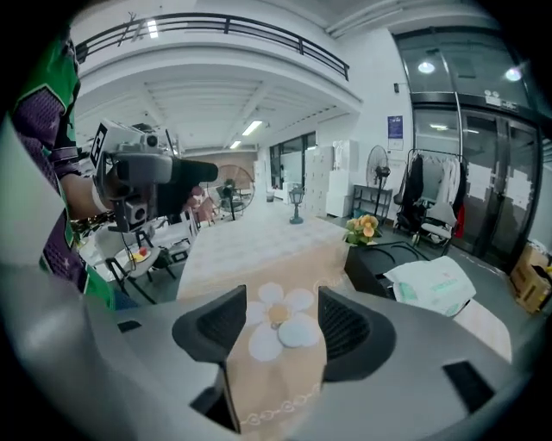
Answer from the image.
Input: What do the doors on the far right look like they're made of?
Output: They look like glass panels in dark metal frames.
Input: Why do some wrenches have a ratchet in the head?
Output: A ratchet lets you keep turning a fastener without lifting the wrench off and repositioning it after each swing.
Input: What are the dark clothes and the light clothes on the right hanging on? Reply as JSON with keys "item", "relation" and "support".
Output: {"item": "clothes", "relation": "on", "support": "garment rack"}
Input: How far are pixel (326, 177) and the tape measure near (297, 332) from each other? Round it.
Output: 331 cm
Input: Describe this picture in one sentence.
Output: A fisheye view past two dark gripper fingers shows a cloth-covered table in a white room with a railing overhead, fans, lockers and glass doors, and a person on the left with a gripper-like device.
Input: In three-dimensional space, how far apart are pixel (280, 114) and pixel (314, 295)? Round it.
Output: 438 cm
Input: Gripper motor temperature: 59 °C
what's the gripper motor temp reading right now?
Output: The gripper motor is at 59 °C.
